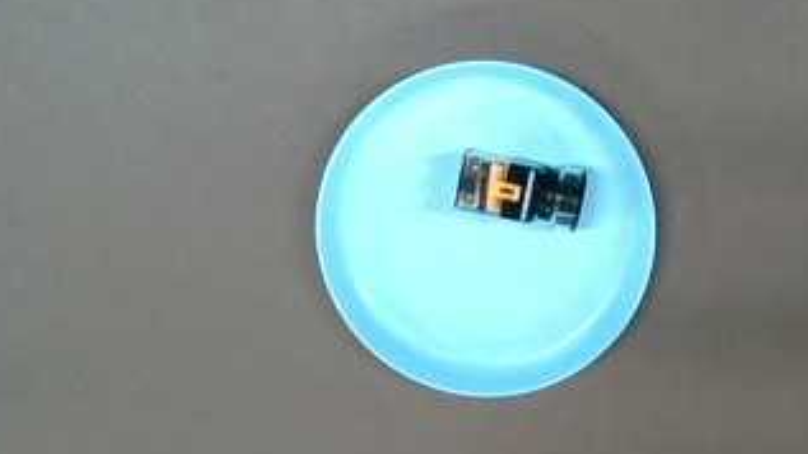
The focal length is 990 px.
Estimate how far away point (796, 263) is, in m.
0.557
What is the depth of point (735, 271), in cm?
55.9
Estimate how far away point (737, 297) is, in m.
0.563
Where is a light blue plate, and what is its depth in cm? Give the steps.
Location: (477, 307)
Endpoints: (317, 229), (653, 229)
Size in pixels = 653 - 317 = 336 px
True size ~ 18.4 cm
Distance = focal length * true size / size in pixels = 990 * 18.4 / 336 = 54.2 cm
